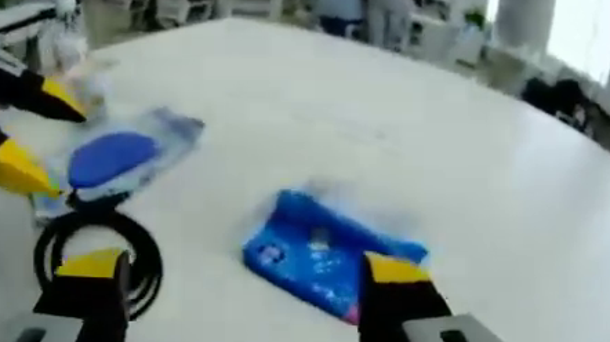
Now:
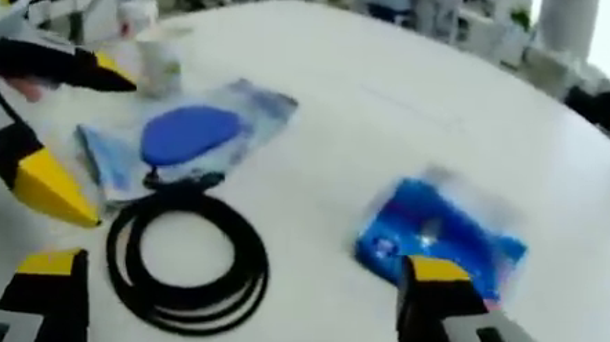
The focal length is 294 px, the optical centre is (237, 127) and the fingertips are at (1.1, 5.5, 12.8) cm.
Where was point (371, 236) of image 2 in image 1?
[258, 244]
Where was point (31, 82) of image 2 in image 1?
out of view
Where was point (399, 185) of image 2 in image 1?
[279, 197]
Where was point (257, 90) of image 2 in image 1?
[173, 116]
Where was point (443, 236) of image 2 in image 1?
[334, 243]
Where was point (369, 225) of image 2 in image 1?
[255, 234]
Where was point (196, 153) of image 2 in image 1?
[114, 175]
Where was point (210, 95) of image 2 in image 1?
[133, 121]
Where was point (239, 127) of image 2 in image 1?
[153, 150]
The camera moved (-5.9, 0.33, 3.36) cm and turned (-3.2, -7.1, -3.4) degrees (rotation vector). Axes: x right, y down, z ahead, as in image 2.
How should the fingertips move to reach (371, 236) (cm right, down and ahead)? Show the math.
Match in image 1: (258, 244)
Lens distortion: too large to triangulate
Depth by eye ≈ 18.4 cm
Right of the camera ≈ 9.6 cm
Down from the camera ≈ 7.8 cm
Offset = (right, down, depth) - fingertips = (9.6, 7.8, 18.4) - (1.1, 5.5, 12.8) = (8.5, 2.3, 5.6) cm
Between the fingers? no
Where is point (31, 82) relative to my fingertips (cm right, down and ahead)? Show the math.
Match in image 1: out of view, so can't triangulate
Depth by eye ≈ 17.5 cm
Right of the camera ≈ -15.3 cm
Down from the camera ≈ -3.4 cm
Offset = (right, down, depth) - fingertips = (-15.3, -3.4, 17.5) - (1.1, 5.5, 12.8) = (-16.4, -8.9, 4.7) cm
Between the fingers? no
